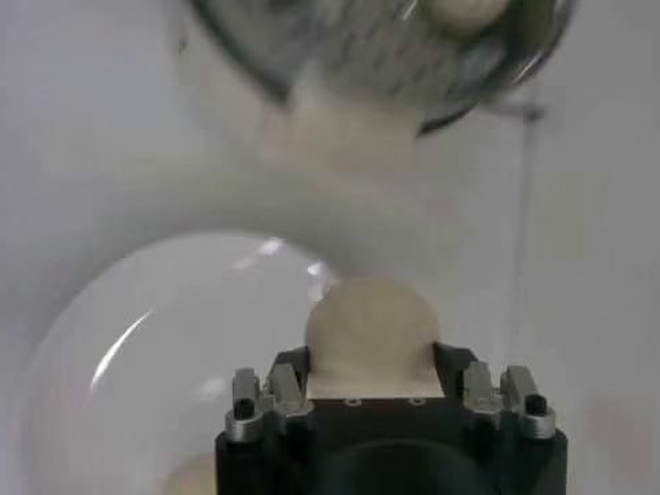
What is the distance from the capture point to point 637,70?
2.051ft

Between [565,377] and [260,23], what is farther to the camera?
[565,377]

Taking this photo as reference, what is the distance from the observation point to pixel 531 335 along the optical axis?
21.50 inches

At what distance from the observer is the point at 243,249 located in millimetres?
417

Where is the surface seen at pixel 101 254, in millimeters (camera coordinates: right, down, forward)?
(-197, 6, 395)

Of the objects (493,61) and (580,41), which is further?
(580,41)

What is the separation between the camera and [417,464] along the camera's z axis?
125 mm

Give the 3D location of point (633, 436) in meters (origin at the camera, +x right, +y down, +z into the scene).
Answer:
(0.431, 0.267, 0.599)

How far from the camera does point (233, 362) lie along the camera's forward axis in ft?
1.39

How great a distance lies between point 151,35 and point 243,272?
23.2 centimetres

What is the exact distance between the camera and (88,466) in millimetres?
378

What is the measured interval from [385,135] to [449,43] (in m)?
0.14

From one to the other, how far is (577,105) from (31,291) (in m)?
0.67

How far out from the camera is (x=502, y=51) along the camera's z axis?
348 mm

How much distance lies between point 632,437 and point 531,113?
477 mm

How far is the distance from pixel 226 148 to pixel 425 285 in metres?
0.26

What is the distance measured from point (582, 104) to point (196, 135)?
51.2 centimetres

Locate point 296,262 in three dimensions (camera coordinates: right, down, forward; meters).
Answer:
(-0.032, 0.015, 0.431)

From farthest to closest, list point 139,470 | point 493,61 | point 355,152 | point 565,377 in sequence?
point 565,377
point 139,470
point 493,61
point 355,152

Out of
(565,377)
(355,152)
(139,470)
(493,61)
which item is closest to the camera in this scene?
(355,152)

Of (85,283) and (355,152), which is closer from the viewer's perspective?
(355,152)

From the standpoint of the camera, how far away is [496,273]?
0.54 m

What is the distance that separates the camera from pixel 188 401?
40.9 centimetres
